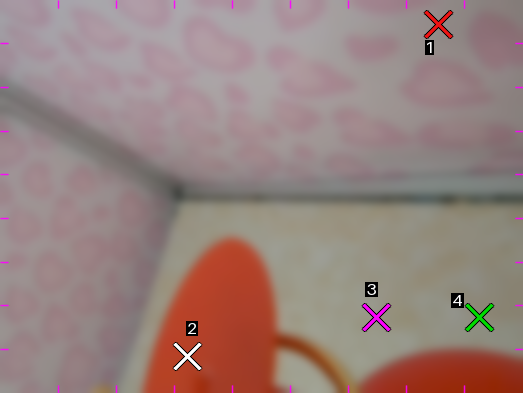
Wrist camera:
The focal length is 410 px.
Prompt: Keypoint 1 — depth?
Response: 31.4 centimeters

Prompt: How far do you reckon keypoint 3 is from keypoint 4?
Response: 9.0 centimeters

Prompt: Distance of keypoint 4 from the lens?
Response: 39.6 centimeters

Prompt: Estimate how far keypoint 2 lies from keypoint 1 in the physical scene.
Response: 28.2 centimeters

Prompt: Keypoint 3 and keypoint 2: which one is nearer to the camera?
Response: keypoint 2

